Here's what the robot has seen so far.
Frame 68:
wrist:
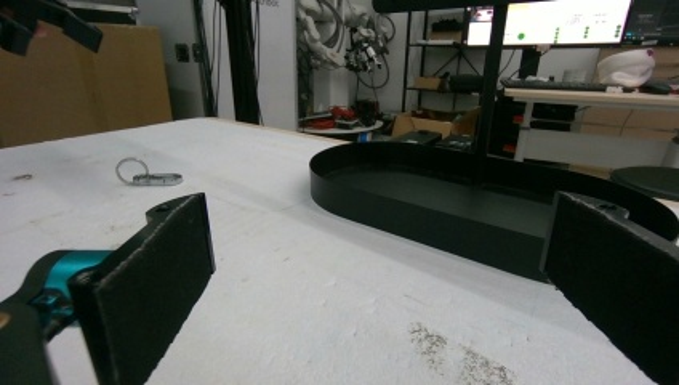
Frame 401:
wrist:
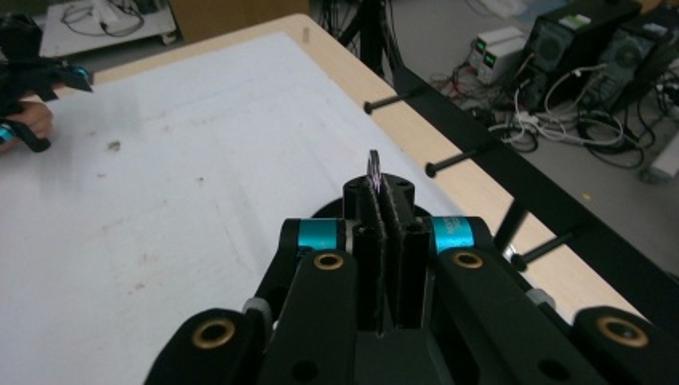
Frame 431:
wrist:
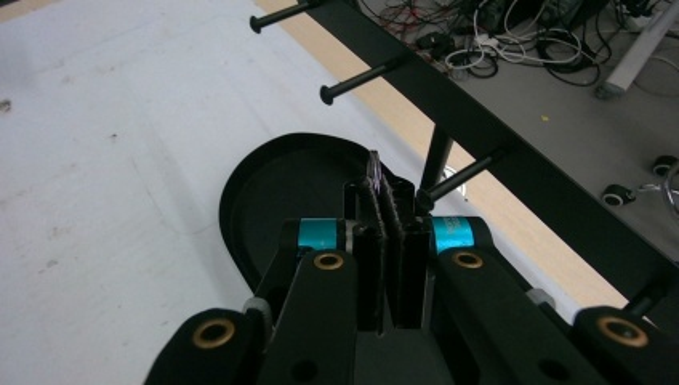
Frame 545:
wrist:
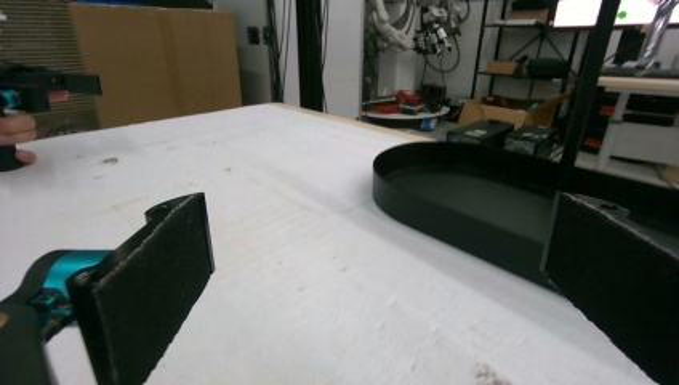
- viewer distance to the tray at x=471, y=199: 0.32 m
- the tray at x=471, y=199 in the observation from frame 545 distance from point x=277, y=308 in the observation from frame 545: 0.21 m
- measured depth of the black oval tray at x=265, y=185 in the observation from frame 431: 0.35 m
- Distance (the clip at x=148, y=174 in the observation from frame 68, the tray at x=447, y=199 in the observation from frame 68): 0.32 m
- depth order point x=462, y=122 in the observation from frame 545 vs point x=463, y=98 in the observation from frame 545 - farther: point x=463, y=98 in the observation from frame 545
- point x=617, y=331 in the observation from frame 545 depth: 0.06 m
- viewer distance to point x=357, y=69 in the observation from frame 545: 2.74 m
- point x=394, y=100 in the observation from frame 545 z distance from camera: 3.09 m
